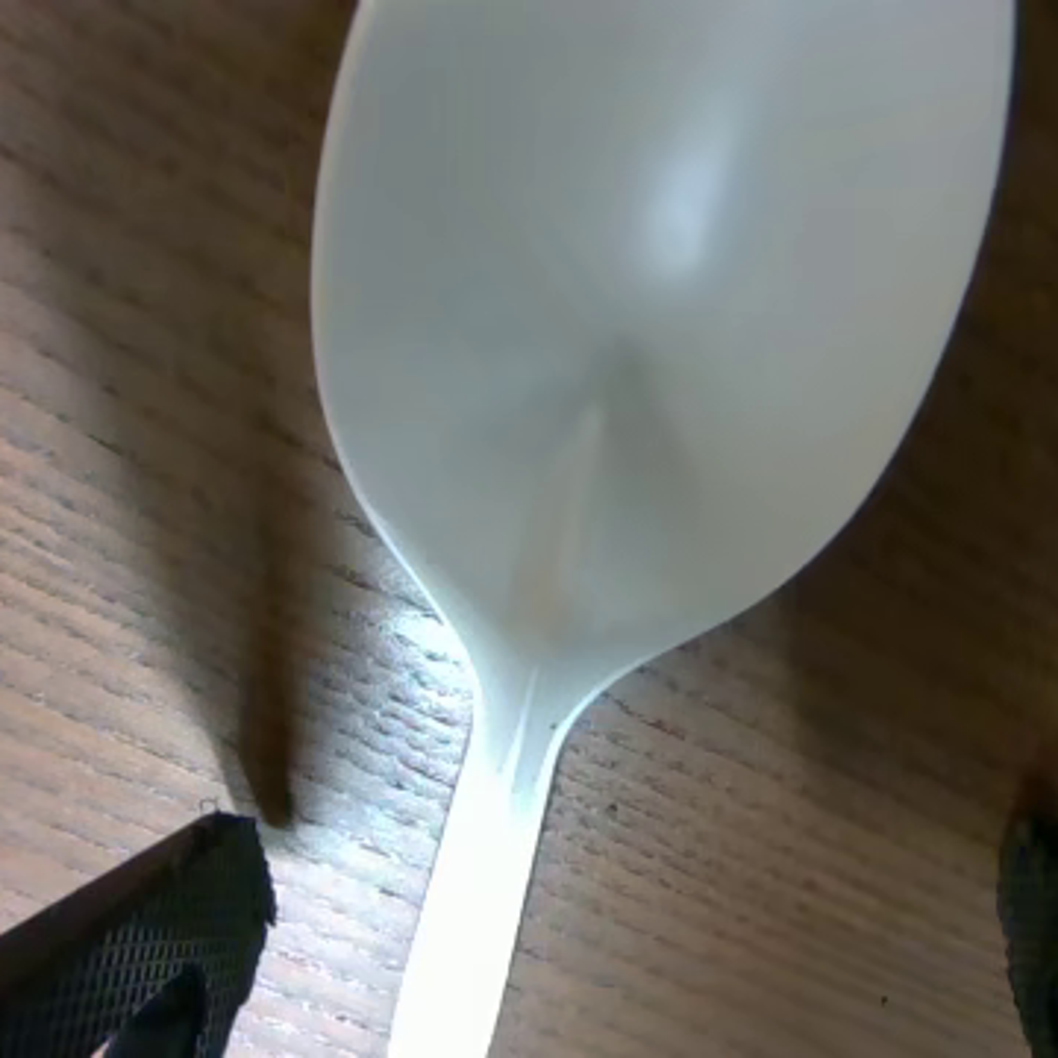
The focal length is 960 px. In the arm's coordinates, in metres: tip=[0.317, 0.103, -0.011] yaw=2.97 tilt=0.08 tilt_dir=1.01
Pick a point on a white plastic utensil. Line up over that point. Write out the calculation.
White plastic utensil: at (656, 189)
Spot straight below the gripper: (614, 851)
Offset right in the picture ≈ 0.003 m
Offset up in the picture ≈ 0.065 m
Picture right, in the arm's axes = (cos(yaw), sin(yaw)) = (cos(2.97), sin(2.97)) = (-0.985, 0.171)
Picture up, in the arm's axes = (-sin(yaw), cos(yaw)) = (-0.171, -0.985)
Move = offset right × picture right + offset up × picture up = 0.003 × (-0.985, 0.171) + 0.065 × (-0.171, -0.985) = (-0.014, -0.064) m
New position = tip + move = (0.317, 0.103) + (-0.014, -0.064) = (0.303, 0.039) m
Distance to move = √((-0.014)² + (-0.064)²) = 0.066 m
Lined up before moving (within 0.02 m)? 0.066 ≥ 0.02, so no
